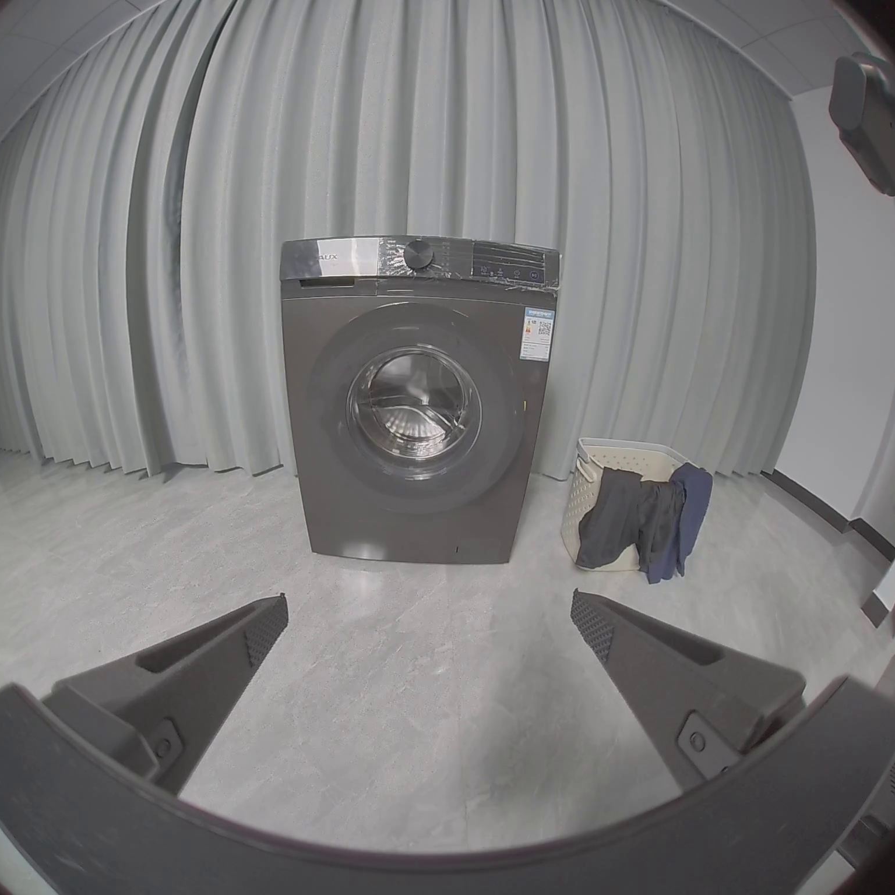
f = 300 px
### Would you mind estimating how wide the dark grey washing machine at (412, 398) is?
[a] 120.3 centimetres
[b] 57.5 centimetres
b

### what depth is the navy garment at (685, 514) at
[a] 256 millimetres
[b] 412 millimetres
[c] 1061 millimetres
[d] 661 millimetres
d

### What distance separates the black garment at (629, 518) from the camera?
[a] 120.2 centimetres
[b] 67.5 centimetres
b

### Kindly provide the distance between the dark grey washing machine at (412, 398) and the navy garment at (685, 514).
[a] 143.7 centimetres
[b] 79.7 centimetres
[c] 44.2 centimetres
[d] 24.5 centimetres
b

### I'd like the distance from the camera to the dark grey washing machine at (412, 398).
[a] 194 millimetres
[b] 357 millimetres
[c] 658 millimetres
c

